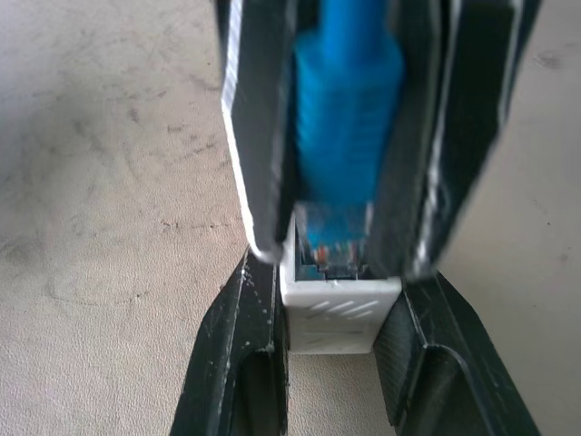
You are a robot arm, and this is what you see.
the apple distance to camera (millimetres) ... not in view
